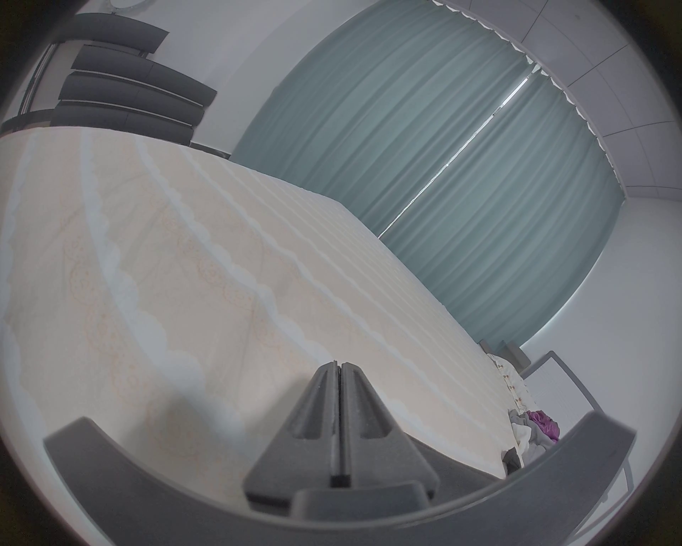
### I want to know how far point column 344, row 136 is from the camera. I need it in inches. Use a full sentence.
From the viewpoint of this photo, point column 344, row 136 is 49.5 inches away.

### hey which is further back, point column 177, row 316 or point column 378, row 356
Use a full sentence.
Out of point column 177, row 316 and point column 378, row 356, the one further from the camera is point column 378, row 356.

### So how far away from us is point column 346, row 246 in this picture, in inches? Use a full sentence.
Point column 346, row 246 appears at a camera distance of 16.0 inches.

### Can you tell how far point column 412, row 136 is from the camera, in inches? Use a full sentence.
From the viewpoint of this photo, point column 412, row 136 is 44.2 inches away.

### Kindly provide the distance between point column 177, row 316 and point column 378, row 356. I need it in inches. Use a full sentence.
Measured point to point, point column 177, row 316 and point column 378, row 356 are 6.9 inches apart.

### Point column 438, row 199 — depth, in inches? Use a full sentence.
Along the camera's viewing axis, point column 438, row 199 is 47.5 inches out.

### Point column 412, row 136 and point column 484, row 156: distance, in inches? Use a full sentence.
As the crow flies, point column 412, row 136 to point column 484, row 156 is 22.4 inches.

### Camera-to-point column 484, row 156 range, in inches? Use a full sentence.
Seen from the camera, point column 484, row 156 lies at a depth of 39.7 inches.

